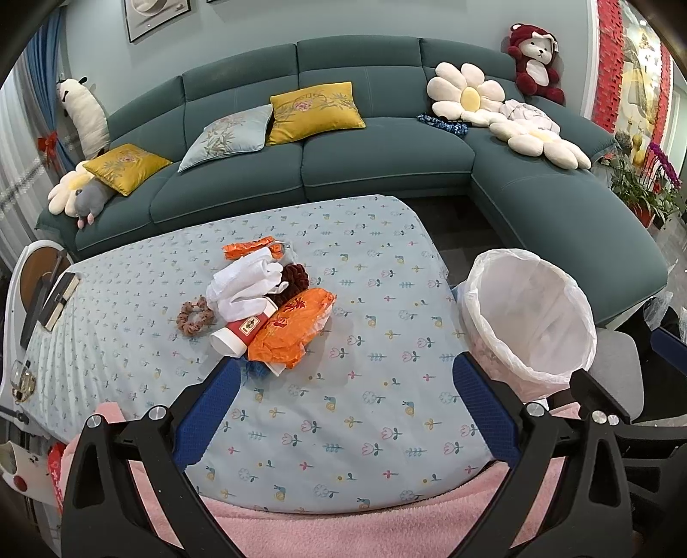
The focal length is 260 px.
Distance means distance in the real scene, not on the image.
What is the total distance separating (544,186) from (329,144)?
31.64 inches

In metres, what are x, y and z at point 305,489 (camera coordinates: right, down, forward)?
(-0.045, 0.241, 0.230)

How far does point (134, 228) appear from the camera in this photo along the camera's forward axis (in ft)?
2.986

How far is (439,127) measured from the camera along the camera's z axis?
100.6 cm

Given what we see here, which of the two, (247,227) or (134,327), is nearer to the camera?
(134,327)

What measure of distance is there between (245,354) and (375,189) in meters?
0.810

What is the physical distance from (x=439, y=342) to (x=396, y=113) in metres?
1.277

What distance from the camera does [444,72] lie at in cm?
104.4

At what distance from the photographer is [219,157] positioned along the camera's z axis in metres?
0.959

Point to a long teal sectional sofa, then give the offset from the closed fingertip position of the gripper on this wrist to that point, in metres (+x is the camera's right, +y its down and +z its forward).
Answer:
(343, 142), offset (-0.003, -0.563, 0.798)

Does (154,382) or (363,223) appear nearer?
(154,382)

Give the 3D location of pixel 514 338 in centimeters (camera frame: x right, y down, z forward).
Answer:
(37.0, 12.9, 48.1)

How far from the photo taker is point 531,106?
105.4 centimetres

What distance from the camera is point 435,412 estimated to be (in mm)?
281

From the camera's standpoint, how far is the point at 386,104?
45.79 inches

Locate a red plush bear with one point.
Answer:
(535, 59)

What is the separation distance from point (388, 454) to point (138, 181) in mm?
1511

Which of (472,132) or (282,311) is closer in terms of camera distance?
(282,311)

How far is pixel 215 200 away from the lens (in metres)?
0.908
